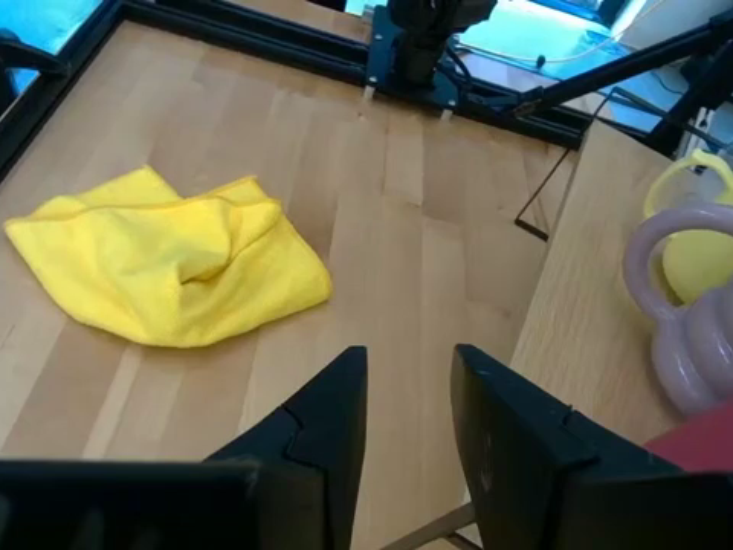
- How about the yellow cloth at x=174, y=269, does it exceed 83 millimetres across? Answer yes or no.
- Yes.
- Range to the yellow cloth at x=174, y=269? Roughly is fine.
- 350 millimetres.
